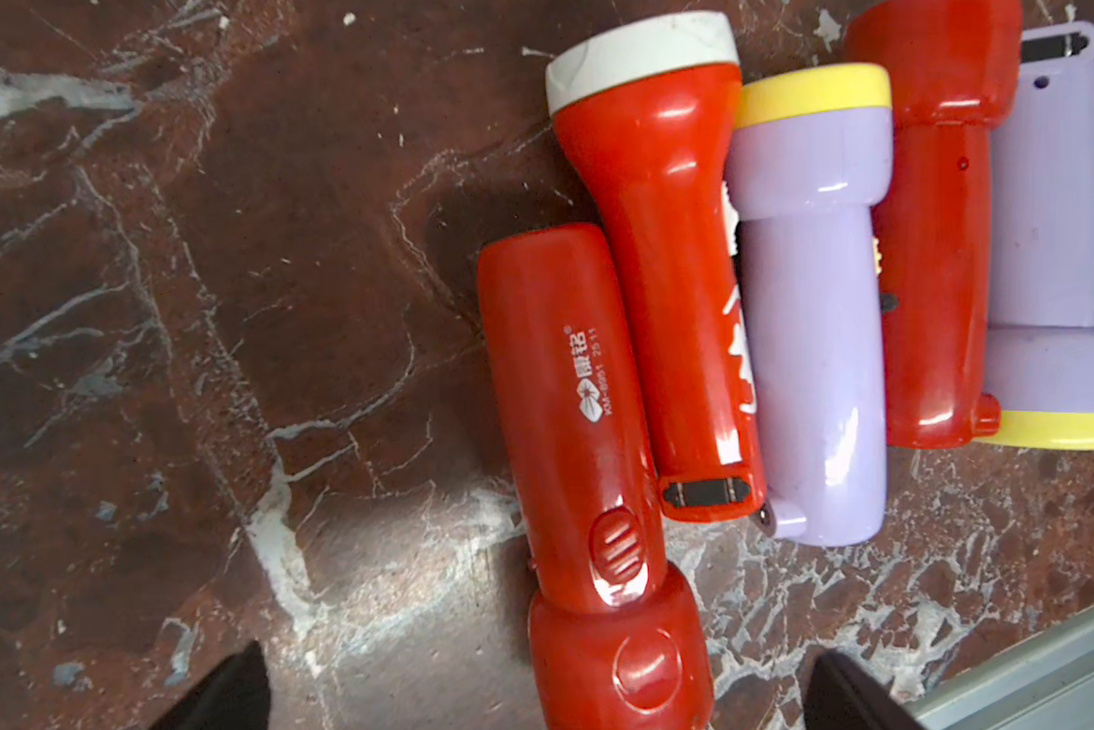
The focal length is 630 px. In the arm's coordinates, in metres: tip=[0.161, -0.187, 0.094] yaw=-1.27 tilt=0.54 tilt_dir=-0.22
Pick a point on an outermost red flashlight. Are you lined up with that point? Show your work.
Outermost red flashlight: at (573, 416)
Going straight down, the gripper lands at: (445, 519)
Error right in the image ≈ 0.024 m
Error up in the image ≈ 0.031 m
Image right, in the arm's axes = (cos(yaw), sin(yaw)) = (cos(-1.27), sin(-1.27)) = (0.296, -0.955)
Image up, in the arm's axes = (-sin(yaw), cos(yaw)) = (0.955, 0.296)
Move = error right × image right + error up × image up = 0.024 × (0.296, -0.955) + 0.031 × (0.955, 0.296) = (0.037, -0.014) m
New position = tip + move = (0.161, -0.187) + (0.037, -0.014) = (0.198, -0.201) m
Distance to move = √(0.037² + (-0.014)²) = 0.040 m
Lined up (within 0.02 m)? 0.040 ≥ 0.02, so no
